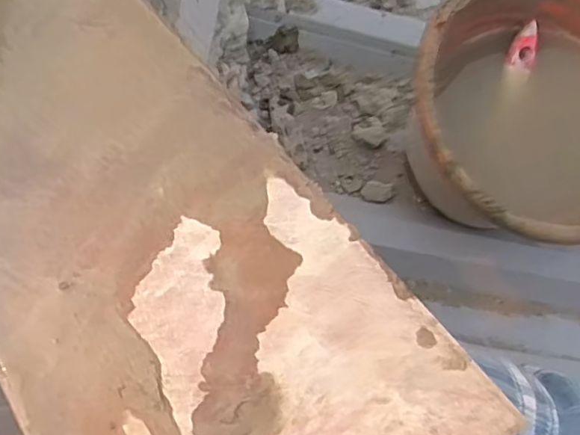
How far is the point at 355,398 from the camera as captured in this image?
6.00 inches

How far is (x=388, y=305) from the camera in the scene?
15.7 cm

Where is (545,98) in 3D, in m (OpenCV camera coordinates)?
(0.248, -0.116, 0.545)

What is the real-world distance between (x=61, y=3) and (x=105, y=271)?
0.086m

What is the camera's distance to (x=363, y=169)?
614 mm

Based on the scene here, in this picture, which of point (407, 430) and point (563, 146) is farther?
point (563, 146)

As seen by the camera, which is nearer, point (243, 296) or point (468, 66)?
point (243, 296)

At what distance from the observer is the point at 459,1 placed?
1.492 ft

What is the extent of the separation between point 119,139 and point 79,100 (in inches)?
0.72

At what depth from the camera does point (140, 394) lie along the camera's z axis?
0.159m

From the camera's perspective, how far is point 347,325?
0.157 m

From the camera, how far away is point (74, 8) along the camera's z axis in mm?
187

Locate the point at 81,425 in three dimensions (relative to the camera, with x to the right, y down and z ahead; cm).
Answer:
(-5.7, 5.7, 15.9)

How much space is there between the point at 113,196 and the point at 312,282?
0.209 ft

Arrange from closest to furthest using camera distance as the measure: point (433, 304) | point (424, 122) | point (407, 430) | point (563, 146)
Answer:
1. point (407, 430)
2. point (424, 122)
3. point (563, 146)
4. point (433, 304)

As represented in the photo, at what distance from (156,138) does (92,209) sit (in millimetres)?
28

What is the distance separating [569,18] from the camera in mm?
526

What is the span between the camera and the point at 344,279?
0.160m

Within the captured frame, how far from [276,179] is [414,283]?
1.526 ft

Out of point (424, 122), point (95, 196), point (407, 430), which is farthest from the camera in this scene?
point (424, 122)

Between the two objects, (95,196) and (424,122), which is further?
(424,122)

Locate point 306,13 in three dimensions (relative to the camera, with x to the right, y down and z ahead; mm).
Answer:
(18, -209, 602)

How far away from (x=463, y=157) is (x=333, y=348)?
51.0 cm
